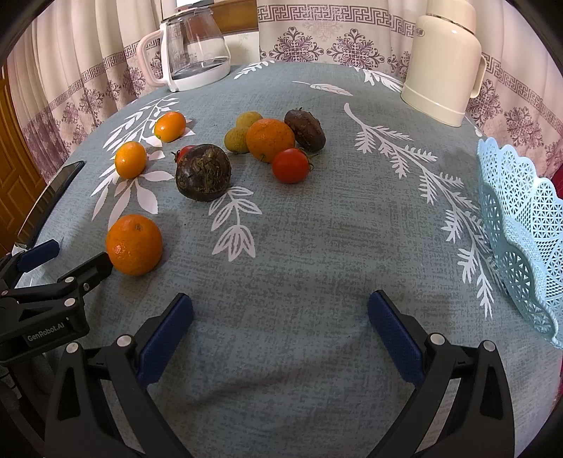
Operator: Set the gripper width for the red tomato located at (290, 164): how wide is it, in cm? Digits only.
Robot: 2.7
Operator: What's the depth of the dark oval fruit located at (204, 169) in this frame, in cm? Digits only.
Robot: 13.8
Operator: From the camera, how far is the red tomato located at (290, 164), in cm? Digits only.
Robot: 14.7
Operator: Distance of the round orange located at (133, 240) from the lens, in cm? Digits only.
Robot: 10.6
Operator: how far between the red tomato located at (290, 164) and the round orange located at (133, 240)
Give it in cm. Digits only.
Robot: 11.5
